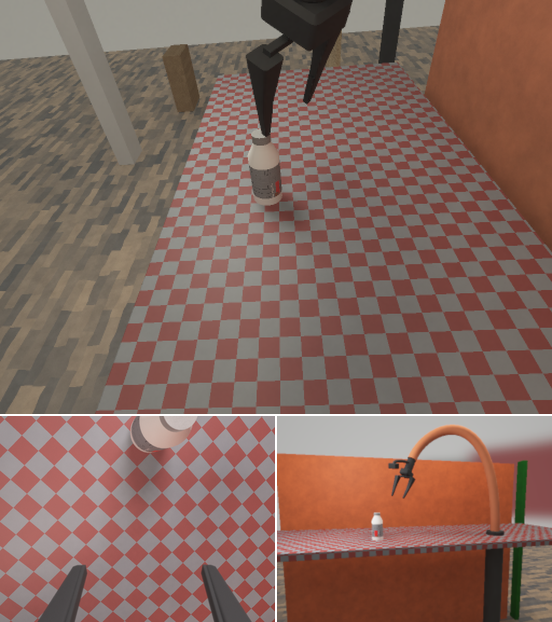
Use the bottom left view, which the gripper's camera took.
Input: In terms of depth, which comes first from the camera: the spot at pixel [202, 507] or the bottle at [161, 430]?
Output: It looks like the bottle at [161, 430] is nearer.
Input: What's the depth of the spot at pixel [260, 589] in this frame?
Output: The camera is 15.5 inches from the spot at pixel [260, 589].
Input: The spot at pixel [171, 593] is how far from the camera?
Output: 14.6 inches, roughly.
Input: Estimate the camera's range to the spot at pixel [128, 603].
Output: Roughly 14.3 inches.
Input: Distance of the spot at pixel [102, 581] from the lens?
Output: Somewhere near 13.7 inches.
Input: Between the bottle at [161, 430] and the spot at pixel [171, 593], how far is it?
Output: The distance is about 9.9 inches.
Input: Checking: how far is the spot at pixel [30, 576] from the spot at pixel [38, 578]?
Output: approx 0.4 inches
